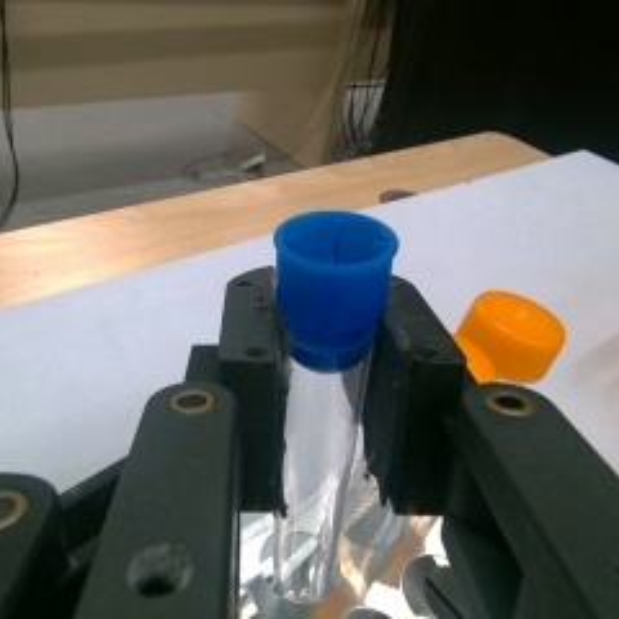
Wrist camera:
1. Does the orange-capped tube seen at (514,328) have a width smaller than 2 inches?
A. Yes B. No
A
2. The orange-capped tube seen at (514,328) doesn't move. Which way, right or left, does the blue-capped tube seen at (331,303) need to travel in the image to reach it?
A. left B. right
B
